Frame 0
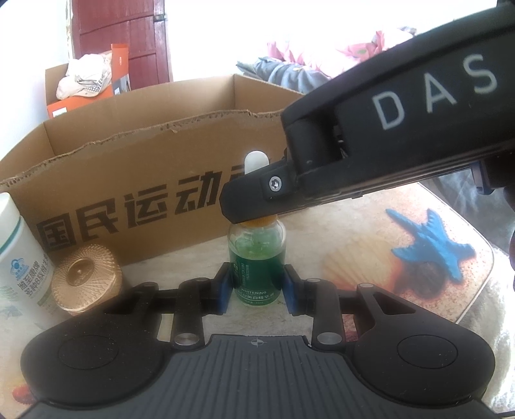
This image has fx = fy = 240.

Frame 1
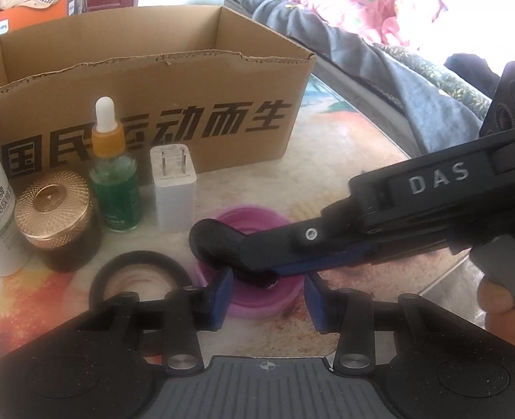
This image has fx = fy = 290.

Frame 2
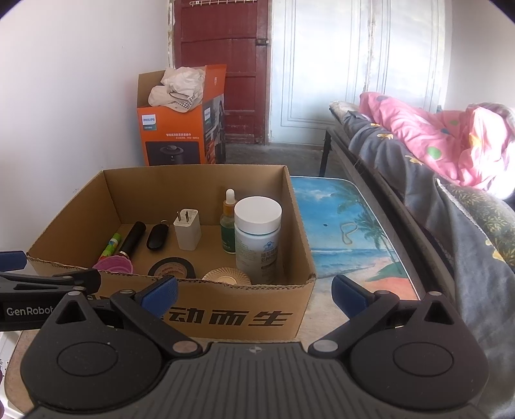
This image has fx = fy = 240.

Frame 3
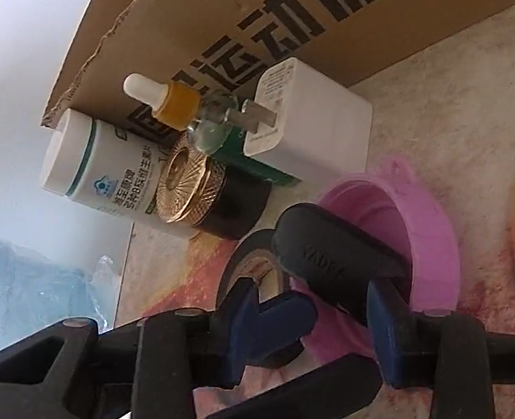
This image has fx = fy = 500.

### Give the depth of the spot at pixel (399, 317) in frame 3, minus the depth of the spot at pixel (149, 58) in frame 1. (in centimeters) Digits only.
-4

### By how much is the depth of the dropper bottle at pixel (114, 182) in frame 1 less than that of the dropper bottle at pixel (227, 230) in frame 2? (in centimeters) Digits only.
17

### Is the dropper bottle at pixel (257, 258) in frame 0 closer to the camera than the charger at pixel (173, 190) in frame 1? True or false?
True.

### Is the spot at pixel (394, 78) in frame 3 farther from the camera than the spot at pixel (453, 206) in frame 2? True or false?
False.

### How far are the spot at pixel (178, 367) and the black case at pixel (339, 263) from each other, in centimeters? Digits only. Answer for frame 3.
8

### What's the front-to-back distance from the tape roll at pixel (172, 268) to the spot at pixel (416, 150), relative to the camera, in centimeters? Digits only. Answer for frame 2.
30

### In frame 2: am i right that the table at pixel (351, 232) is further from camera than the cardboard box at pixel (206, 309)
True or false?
True.

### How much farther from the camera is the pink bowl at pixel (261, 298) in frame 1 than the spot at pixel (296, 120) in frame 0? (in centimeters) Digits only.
10

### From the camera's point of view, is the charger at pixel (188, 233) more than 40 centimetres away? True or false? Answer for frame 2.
False.

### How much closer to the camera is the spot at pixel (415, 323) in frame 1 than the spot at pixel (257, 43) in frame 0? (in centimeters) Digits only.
157

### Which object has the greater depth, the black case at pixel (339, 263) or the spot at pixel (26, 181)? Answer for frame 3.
spot at pixel (26, 181)

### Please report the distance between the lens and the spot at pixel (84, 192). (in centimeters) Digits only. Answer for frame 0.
12

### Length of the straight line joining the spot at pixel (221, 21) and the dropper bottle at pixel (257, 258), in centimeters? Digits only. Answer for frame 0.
203

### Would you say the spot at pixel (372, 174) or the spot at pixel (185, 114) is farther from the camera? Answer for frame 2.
spot at pixel (185, 114)

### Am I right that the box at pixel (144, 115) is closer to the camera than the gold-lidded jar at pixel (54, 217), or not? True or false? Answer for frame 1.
False.

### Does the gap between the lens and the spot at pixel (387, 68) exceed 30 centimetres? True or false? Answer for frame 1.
True.

